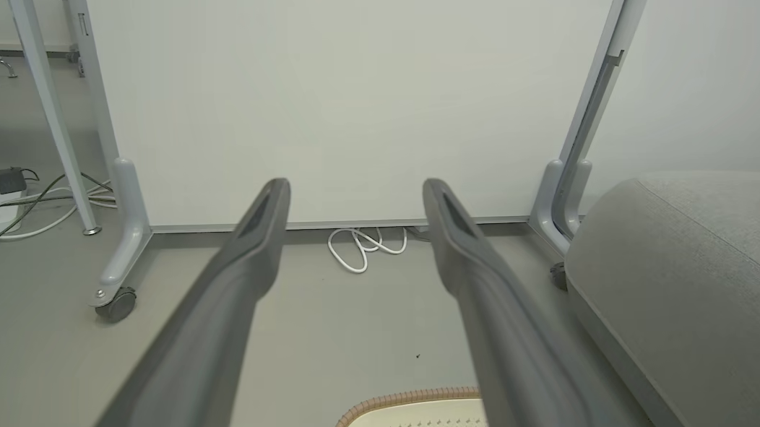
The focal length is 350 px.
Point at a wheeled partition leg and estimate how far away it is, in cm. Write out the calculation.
Position in the image: (113, 298)
Endpoints: (111, 320), (136, 172)
Size in the image = √((136 - 111)² + (320 - 172)²) = 150 px
True size ≈ 28.0 cm
Depth = focal length · true size / size in the image = 350 · 28.0 / 150 = 65.3 cm
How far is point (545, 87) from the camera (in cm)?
74.4
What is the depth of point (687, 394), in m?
0.417
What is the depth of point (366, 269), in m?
0.801
